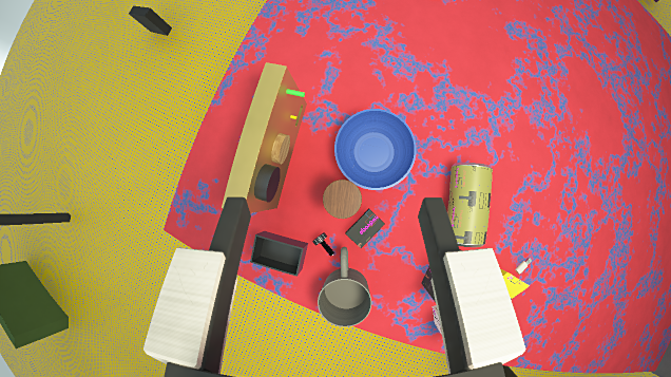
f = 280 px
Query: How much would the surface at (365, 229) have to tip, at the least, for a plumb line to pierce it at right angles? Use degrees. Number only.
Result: 0
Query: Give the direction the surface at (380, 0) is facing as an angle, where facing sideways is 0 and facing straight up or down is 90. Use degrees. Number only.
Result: 90
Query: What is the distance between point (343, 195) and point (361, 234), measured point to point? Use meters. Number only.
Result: 0.093
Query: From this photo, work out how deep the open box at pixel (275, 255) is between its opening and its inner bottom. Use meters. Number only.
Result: 0.041
